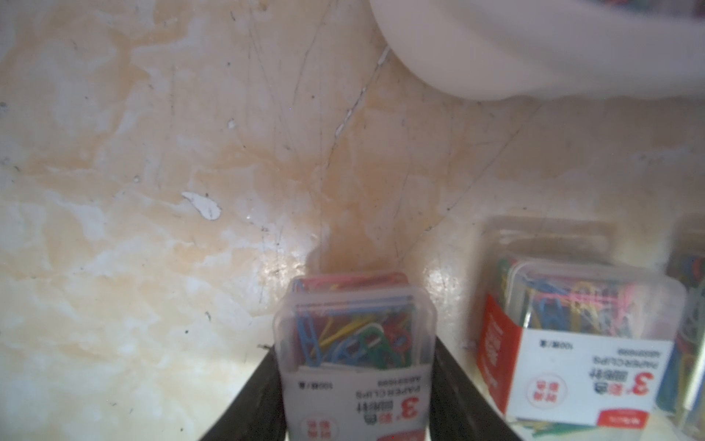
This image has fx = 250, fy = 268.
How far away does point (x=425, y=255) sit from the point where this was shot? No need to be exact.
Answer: Estimated at 10 centimeters.
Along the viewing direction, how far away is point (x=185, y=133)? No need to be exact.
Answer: Roughly 10 centimeters from the viewpoint.
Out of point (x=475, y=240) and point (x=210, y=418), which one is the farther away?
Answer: Point (x=210, y=418) is deeper.
